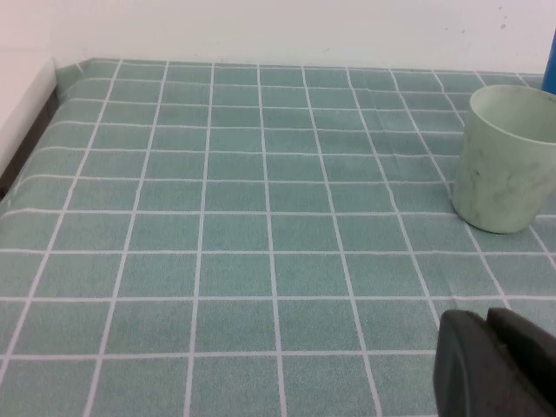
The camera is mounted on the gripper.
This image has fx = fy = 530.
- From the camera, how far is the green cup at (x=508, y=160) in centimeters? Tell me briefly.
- Roughly 33.8 centimeters from the viewpoint.
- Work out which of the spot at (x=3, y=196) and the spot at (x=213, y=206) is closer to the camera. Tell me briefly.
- The spot at (x=213, y=206).
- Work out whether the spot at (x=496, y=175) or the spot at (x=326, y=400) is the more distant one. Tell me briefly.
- It would be the spot at (x=496, y=175).
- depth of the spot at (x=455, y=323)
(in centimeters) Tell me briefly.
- Roughly 10.6 centimeters.
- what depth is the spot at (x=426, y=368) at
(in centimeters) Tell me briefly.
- Roughly 29.5 centimeters from the viewpoint.
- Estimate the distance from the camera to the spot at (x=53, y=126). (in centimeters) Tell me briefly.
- About 46.1 centimeters.
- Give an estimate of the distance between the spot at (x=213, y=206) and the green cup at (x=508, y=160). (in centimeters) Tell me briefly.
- I'd say 20.4 centimeters.
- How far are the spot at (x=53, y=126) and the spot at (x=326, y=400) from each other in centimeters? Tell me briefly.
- Just about 33.5 centimeters.
